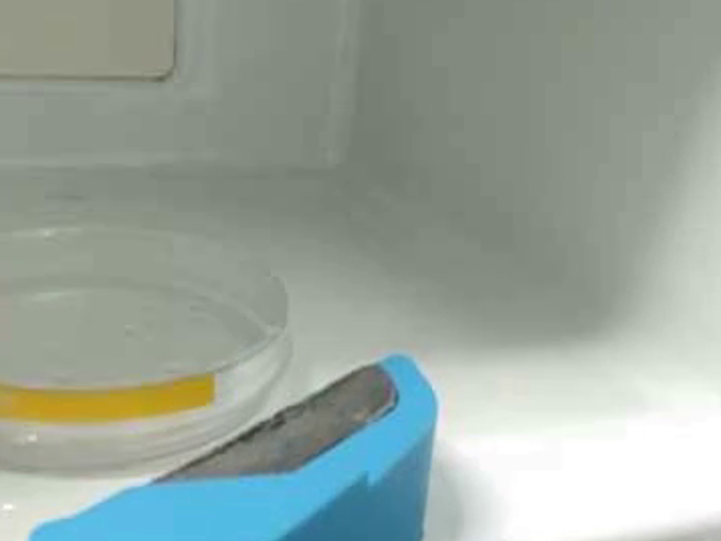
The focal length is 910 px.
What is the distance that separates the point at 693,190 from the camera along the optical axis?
23.0cm

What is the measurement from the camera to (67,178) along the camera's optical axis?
35.3 centimetres

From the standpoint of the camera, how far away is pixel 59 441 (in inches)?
6.46

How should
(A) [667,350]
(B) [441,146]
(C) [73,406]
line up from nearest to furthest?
(C) [73,406], (A) [667,350], (B) [441,146]

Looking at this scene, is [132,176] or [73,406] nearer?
[73,406]

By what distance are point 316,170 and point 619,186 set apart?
0.530ft

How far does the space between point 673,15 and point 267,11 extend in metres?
0.175

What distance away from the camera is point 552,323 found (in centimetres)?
25.8

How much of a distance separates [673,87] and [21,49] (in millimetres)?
235

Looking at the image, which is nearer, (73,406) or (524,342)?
(73,406)

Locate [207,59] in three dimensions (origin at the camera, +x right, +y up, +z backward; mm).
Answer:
(-61, 85, -362)

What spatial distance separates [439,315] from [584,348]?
39 millimetres

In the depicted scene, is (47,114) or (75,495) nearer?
(75,495)

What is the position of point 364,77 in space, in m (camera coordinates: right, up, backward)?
(0.002, 0.080, -0.380)

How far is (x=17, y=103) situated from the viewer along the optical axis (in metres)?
0.346

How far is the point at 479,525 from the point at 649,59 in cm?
13.5

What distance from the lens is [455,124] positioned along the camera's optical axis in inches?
12.85

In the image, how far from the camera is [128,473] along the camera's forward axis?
0.556 feet

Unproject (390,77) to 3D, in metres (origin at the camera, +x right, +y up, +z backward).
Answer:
(0.012, 0.076, -0.362)

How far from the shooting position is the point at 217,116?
0.371 metres

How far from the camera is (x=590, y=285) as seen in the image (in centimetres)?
26.5

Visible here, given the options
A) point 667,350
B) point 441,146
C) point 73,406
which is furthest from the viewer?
point 441,146

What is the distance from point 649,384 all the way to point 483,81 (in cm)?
12.5
